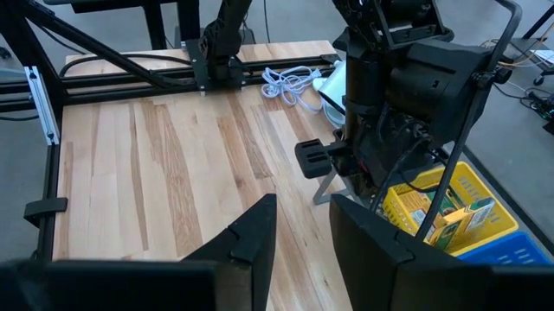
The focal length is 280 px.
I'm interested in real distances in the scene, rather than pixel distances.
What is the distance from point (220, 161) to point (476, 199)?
466 millimetres

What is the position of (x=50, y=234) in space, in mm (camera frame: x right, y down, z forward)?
(-382, 131, 467)

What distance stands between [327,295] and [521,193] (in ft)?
6.915

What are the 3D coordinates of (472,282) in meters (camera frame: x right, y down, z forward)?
(0.027, 0.017, 0.038)

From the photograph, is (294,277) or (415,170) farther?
(294,277)

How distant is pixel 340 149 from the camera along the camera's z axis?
347 millimetres

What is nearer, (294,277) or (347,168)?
(347,168)

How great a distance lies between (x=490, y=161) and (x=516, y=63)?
1.714 m

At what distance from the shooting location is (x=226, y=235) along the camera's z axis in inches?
2.73

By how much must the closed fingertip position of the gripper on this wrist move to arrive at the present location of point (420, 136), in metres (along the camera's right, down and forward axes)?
(0.120, -0.037, 0.146)

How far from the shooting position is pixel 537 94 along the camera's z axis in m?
2.667

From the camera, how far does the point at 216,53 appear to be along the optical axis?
644 millimetres

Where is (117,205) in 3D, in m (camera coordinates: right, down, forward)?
(-0.297, 0.090, 0.516)

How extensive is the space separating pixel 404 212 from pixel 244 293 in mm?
386

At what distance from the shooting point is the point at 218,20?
575mm

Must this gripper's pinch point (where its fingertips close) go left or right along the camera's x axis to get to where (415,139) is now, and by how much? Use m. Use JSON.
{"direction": "right", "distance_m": 0.118}

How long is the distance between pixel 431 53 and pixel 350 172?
16.2 cm

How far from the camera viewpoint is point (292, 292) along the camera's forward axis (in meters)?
0.478

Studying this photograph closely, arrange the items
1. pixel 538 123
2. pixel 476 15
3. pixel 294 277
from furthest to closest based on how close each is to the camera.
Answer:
pixel 476 15, pixel 538 123, pixel 294 277

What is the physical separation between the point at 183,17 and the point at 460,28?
336.4cm

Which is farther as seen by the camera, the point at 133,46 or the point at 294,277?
the point at 133,46

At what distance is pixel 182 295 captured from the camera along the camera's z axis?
0.035m

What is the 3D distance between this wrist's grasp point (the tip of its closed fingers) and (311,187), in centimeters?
50.3

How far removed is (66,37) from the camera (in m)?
0.518

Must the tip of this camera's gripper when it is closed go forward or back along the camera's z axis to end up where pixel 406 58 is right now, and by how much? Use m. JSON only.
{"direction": "forward", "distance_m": 0.134}

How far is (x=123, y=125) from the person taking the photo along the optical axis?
2.036ft

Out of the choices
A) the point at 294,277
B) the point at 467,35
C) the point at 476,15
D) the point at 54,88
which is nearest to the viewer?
the point at 294,277
